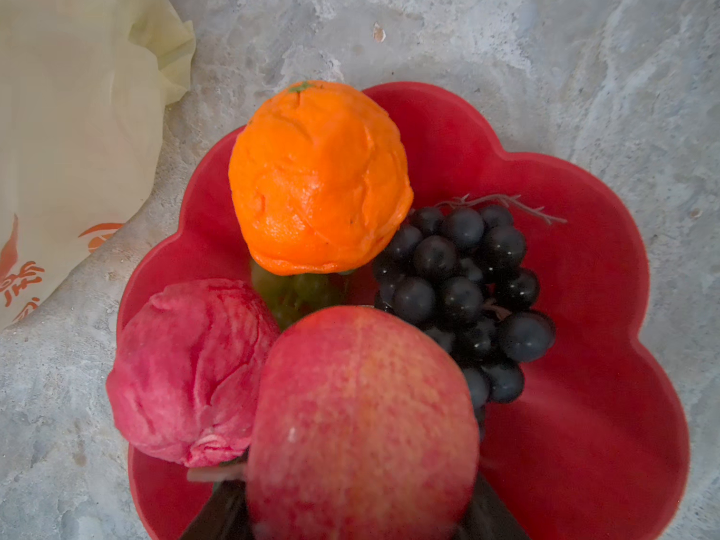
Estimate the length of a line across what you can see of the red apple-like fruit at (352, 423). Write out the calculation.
Physical span ~ 5.4 cm
Edges: (254, 423), (476, 423)
Apparent span = 476 - 254 = 222 px
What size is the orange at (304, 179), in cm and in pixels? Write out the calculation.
Physical span ~ 6.6 cm
Edges: (232, 193), (406, 161)
Apparent span = sqrt((406 - 232)**2 + (193 - 161)**2) = 177 px
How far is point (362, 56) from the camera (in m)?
0.206
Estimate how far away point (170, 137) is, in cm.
23.1
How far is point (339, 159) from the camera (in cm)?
10.4
